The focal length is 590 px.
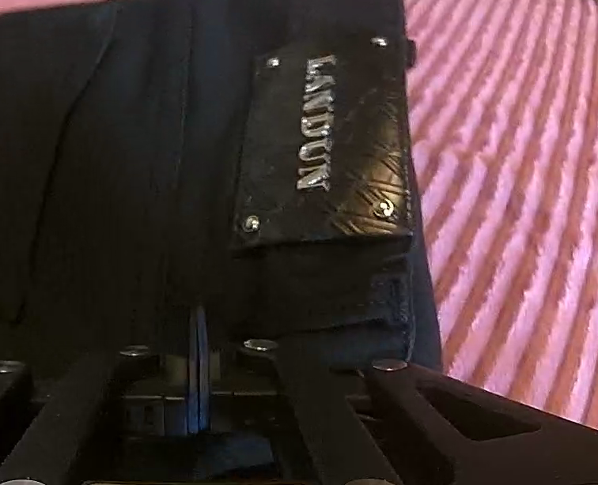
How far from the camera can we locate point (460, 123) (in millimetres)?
275

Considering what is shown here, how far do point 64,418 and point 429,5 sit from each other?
1.278 feet

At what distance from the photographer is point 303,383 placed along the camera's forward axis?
8.7 centimetres

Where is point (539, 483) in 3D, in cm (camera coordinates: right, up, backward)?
(3.0, -2.9, -6.4)

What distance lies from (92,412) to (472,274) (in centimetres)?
15.8

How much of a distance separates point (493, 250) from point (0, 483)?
0.189m

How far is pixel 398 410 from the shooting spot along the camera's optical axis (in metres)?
0.081

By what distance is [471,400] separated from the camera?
0.273 ft

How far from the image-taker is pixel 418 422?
0.253 feet

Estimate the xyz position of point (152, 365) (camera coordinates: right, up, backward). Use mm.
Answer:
(-24, -21, -98)

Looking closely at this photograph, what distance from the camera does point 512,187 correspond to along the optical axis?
24.1cm

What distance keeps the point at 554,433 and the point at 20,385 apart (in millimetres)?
76

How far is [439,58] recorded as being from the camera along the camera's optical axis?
326mm

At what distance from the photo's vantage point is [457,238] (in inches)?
8.67

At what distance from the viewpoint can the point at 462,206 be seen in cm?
23.3

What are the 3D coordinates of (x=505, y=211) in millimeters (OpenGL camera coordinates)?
(83, 11, -230)
